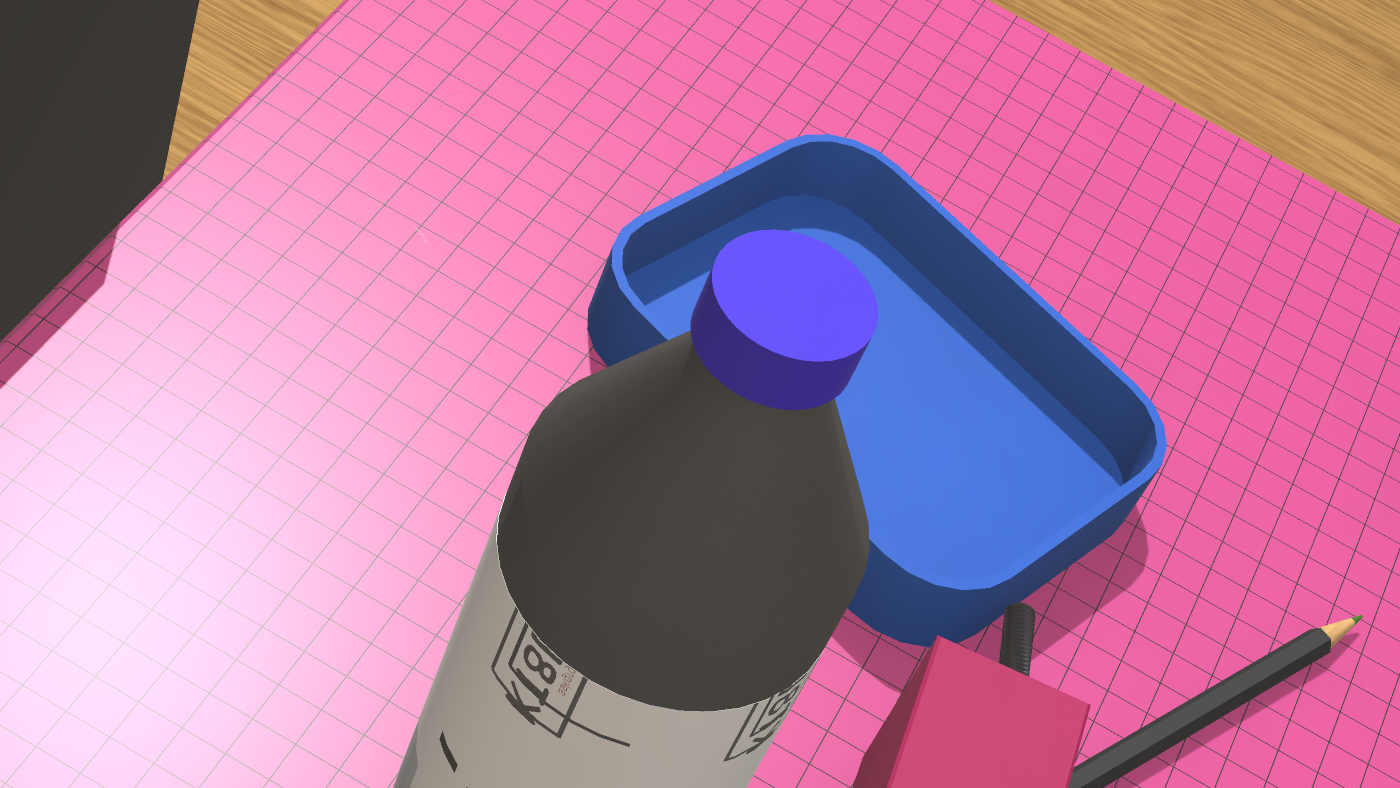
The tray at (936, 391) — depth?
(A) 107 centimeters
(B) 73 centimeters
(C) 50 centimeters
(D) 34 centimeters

B

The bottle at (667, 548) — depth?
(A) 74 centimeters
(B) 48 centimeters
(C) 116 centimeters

B

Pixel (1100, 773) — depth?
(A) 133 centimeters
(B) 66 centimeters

B

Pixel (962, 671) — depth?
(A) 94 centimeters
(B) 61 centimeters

B

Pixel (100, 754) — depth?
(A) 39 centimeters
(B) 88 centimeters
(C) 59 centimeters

C

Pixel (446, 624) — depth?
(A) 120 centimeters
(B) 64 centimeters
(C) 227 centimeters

B

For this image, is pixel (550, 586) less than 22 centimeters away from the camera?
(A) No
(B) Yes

A

